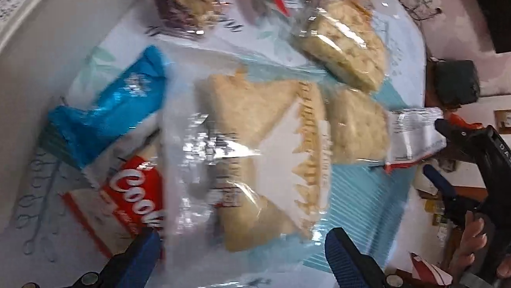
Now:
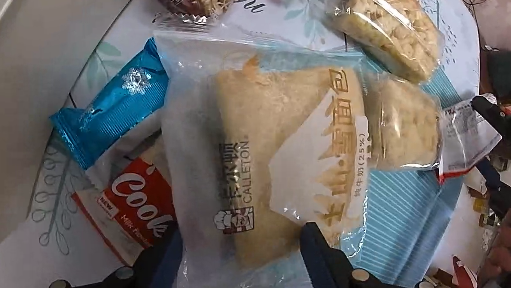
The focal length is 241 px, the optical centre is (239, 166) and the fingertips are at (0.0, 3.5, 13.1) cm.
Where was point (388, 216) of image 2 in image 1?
[347, 207]
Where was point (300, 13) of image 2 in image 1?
[270, 34]
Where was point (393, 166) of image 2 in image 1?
[350, 159]
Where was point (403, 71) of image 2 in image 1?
[355, 83]
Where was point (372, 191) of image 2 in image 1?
[332, 184]
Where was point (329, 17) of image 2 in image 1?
[295, 38]
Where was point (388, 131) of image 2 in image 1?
[346, 131]
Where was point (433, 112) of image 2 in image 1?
[383, 116]
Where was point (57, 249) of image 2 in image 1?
[43, 256]
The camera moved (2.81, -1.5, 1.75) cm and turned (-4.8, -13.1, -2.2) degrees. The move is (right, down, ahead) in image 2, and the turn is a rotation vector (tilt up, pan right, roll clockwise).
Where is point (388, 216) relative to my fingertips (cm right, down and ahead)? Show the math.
Same point in image 1: (347, 207)
Lens distortion: too large to triangulate
Depth by eye ≈ 18.9 cm
Right of the camera ≈ 13.7 cm
Down from the camera ≈ 4.6 cm
Offset = (right, down, depth) - fingertips = (13.7, 4.6, 18.9) - (0.0, 3.5, 13.1) = (13.7, 1.1, 5.8) cm
Would the fingertips close on that exact spot? no
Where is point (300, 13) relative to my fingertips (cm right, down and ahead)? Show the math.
Same point in image 1: (270, 34)
Lens distortion: too large to triangulate
Depth by eye ≈ 15.3 cm
Right of the camera ≈ 4.6 cm
Down from the camera ≈ -11.7 cm
Offset = (right, down, depth) - fingertips = (4.6, -11.7, 15.3) - (0.0, 3.5, 13.1) = (4.6, -15.2, 2.2) cm
Would the fingertips close on that exact spot? no
